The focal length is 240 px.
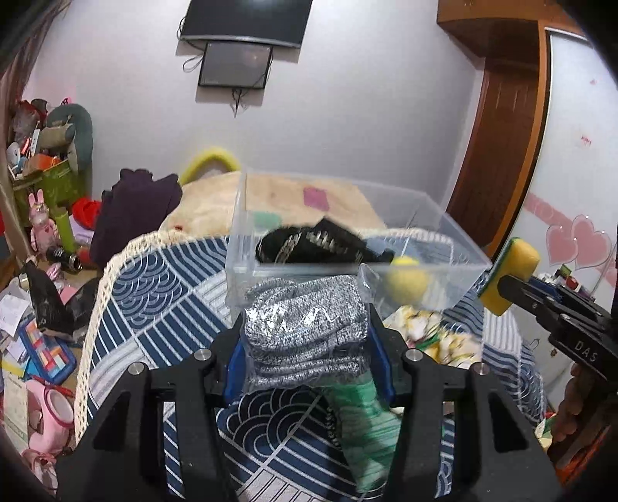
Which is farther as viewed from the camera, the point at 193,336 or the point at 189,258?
the point at 189,258

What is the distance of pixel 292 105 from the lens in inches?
51.34

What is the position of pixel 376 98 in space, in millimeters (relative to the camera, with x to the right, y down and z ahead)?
(479, -1088, 1405)

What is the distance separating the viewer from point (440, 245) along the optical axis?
0.28 meters

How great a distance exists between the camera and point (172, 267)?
21.8 cm

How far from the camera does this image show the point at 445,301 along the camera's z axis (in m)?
0.23

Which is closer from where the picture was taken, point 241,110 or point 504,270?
point 504,270

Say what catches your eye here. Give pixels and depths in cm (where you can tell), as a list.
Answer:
- black patterned cloth (321, 243): 16.1 cm
- yellow ball (408, 282): 18.3 cm
- dark purple garment (135, 209): 53.1 cm
- clear plastic box (464, 247)
- floor (87, 275)
- green cloth (367, 425): 11.9 cm

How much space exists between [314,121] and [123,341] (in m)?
1.57

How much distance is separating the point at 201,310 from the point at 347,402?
5.67 inches

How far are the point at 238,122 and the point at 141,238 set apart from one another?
4.234 ft

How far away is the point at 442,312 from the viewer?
0.780ft

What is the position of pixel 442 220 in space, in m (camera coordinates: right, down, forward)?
(0.176, -0.039, 0.276)

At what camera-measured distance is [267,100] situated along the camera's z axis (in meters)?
1.24

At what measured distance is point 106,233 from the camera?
1.550 ft

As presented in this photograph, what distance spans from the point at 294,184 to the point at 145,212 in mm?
523

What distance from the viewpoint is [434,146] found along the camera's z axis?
1.77m

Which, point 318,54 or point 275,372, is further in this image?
point 318,54
